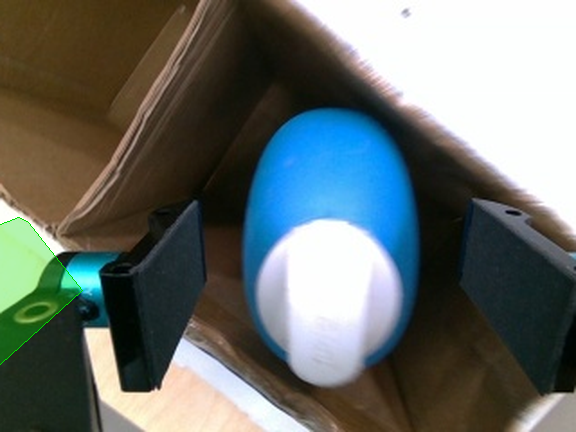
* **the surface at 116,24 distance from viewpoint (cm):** 23.8
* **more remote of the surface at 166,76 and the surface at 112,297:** surface at 166,76
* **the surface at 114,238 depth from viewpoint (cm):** 14.4
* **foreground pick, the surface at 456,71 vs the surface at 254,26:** surface at 254,26
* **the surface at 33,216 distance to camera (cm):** 12.5
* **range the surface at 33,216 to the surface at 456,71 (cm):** 25.8
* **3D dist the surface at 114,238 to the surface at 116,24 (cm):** 16.1
